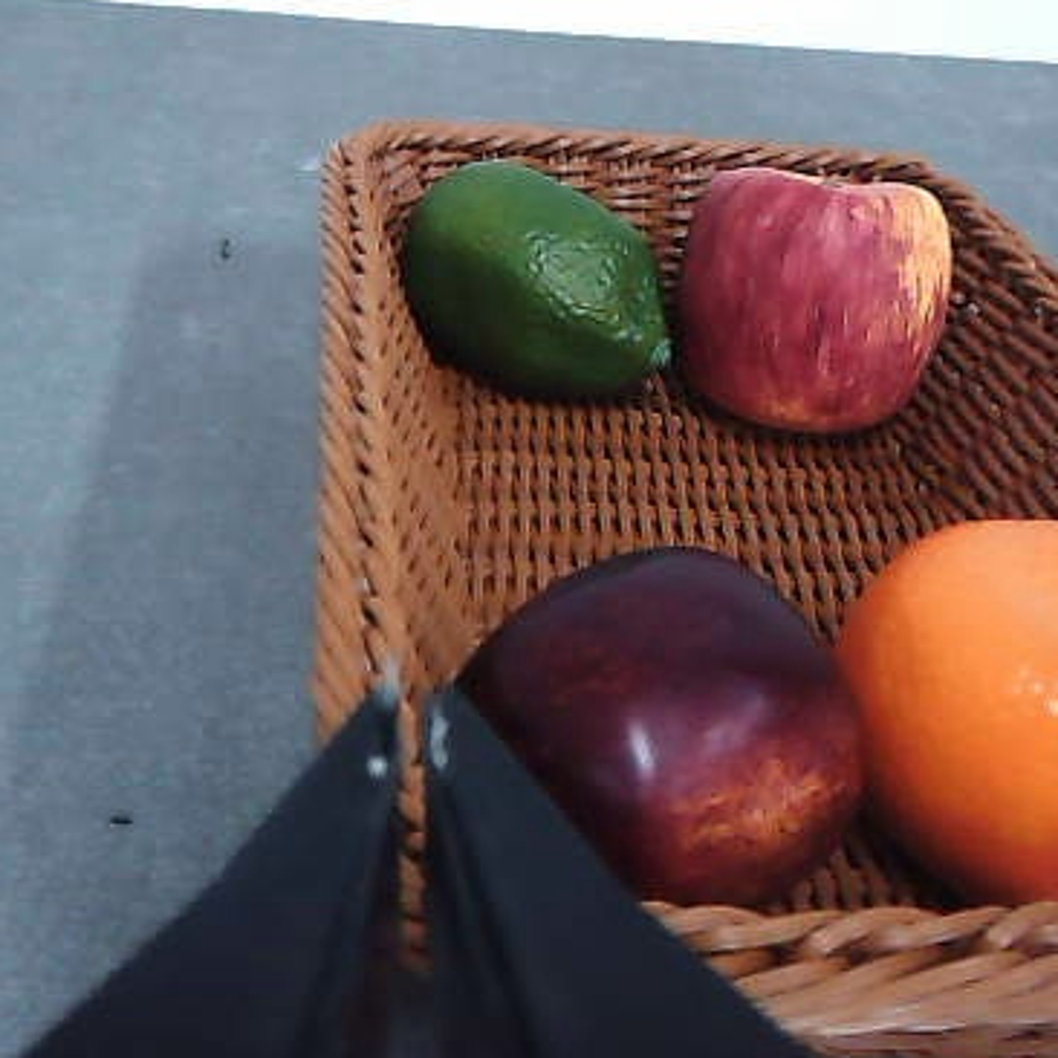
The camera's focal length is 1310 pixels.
In the camera's view, which way would the red-yellow apple need to slide to line up with the green fruit at pixel <536, 278>: right or left?
Left
Turn this picture upside down. Is the red-yellow apple then on the right or left of the green fruit at pixel <536, 278>?
Left
A shout from the camera bounces off each object. Which of the red-yellow apple or the dark red fruit at pixel <677, 721> sends its echo back slower?
The red-yellow apple
Were the two exactly the same model, which would appear tinier in this gripper's view, the red-yellow apple or the dark red fruit at pixel <677, 721>?
The red-yellow apple
